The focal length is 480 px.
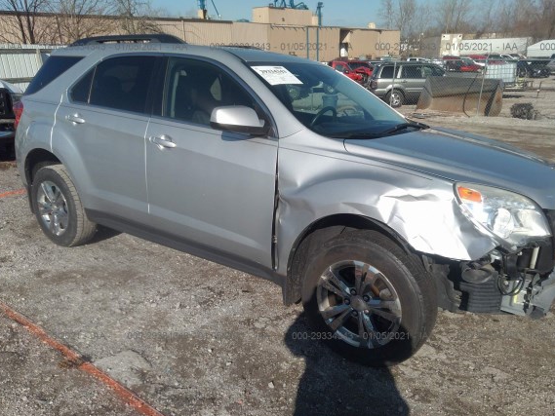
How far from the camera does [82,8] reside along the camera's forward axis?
2178cm

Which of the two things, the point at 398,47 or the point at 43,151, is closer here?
the point at 43,151

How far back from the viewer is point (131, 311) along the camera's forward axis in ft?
11.7

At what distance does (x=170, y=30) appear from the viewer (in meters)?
37.2

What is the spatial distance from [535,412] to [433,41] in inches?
3086

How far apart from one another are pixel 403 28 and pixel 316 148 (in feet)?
232

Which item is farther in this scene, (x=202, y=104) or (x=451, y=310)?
(x=202, y=104)

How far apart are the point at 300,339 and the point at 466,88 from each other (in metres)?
15.4

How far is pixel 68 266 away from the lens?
4.30 meters

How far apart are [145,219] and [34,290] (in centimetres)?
104

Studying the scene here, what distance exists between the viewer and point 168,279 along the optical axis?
4084 mm

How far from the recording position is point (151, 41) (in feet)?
13.9

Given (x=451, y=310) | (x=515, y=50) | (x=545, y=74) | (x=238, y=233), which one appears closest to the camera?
(x=451, y=310)

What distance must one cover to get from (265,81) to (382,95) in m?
16.7

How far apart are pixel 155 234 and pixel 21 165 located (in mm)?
1820

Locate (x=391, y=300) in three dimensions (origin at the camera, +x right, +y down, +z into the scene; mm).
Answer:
(645, 524, 2716)

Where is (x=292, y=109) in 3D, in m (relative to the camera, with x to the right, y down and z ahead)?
(0.10, -0.65, 3.20)

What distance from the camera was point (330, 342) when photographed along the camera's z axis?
119 inches

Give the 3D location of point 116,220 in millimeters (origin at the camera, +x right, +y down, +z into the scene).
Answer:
(-1344, 107, 4069)

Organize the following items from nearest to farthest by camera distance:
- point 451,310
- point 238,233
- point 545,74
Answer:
point 451,310, point 238,233, point 545,74

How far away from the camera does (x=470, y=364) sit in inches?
117

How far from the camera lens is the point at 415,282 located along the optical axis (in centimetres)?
260

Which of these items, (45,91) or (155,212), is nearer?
(155,212)
